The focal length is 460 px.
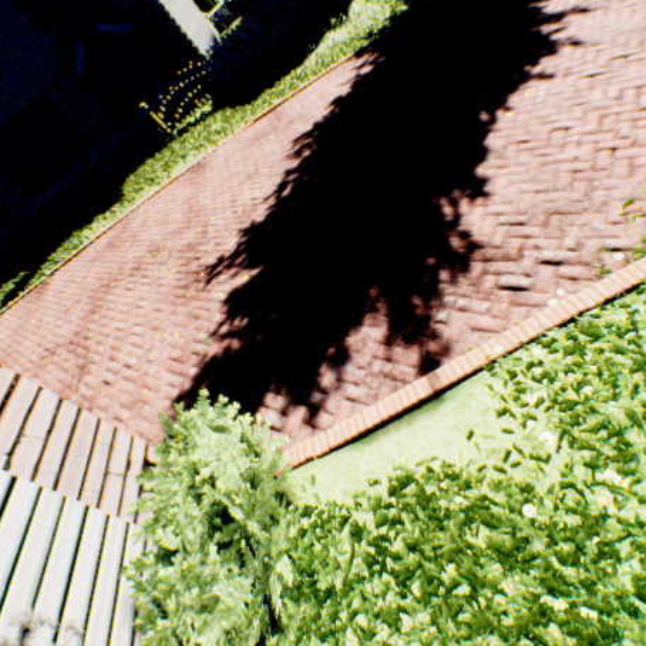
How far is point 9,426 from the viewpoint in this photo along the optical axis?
3.46 metres

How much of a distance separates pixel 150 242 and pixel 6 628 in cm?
853

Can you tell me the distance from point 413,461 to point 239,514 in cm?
135

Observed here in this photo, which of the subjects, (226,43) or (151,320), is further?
(226,43)

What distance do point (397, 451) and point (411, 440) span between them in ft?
0.47

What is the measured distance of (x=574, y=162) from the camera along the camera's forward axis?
4.74 metres

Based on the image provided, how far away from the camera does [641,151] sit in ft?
14.4

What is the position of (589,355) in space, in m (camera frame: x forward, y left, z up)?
(3.42, -1.96, -0.21)

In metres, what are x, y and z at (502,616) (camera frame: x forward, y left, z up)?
(2.49, -0.90, -1.46)

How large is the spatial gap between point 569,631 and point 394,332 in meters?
2.61

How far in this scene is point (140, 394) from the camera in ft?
20.4

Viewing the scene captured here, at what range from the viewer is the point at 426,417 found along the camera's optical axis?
3.82 metres

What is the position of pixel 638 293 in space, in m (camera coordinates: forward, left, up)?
(3.53, -2.42, 0.25)

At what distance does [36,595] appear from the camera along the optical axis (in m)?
2.56

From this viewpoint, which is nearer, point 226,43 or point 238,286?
point 238,286

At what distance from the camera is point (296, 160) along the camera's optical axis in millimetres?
8480

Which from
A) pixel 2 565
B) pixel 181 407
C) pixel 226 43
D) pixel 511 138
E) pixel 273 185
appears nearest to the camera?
pixel 2 565

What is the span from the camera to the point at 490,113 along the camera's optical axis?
616 cm

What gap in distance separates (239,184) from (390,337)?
6069 mm

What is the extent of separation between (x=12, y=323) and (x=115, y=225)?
3741mm

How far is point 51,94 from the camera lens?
53.5 ft

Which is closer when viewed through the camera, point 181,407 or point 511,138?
point 181,407

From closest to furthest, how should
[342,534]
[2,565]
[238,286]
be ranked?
[2,565], [342,534], [238,286]
